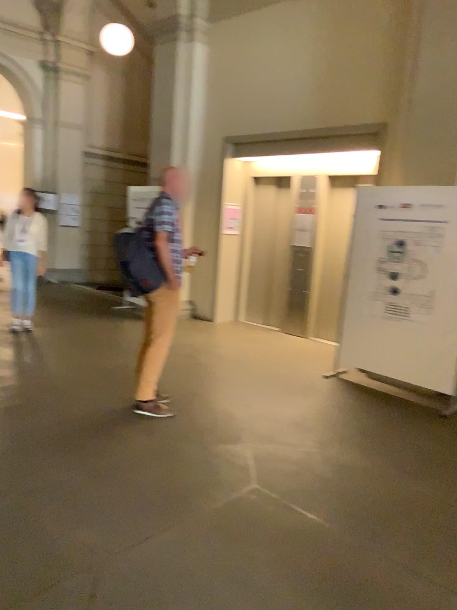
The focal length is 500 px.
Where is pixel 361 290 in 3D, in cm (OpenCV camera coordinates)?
(130, -12, 495)

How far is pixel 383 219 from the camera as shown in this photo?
484 cm

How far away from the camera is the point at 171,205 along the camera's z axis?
12.2 ft

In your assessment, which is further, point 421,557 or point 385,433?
point 385,433

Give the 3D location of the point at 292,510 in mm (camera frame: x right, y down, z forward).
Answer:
(337, 1100, 2686)

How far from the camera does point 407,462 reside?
11.0 ft

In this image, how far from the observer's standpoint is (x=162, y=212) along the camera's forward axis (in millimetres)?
3658

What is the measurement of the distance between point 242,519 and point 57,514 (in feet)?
3.03

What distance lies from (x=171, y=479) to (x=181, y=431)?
671 mm

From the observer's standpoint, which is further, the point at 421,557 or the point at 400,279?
the point at 400,279

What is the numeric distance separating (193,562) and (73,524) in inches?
24.5

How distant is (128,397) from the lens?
13.6 ft

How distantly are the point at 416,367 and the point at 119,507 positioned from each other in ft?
10.2

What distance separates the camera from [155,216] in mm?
3633

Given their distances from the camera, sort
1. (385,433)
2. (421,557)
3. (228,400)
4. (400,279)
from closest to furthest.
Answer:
1. (421,557)
2. (385,433)
3. (228,400)
4. (400,279)

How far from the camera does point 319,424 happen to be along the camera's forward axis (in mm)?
3885

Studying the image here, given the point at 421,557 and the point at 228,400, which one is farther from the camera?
the point at 228,400

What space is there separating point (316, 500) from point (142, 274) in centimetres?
188

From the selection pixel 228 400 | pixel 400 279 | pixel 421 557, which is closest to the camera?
pixel 421 557

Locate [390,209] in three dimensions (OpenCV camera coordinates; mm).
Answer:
(1522, -884, 4770)

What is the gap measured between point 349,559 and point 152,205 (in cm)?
259

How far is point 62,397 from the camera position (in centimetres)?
401

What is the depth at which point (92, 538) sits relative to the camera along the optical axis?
7.63 feet
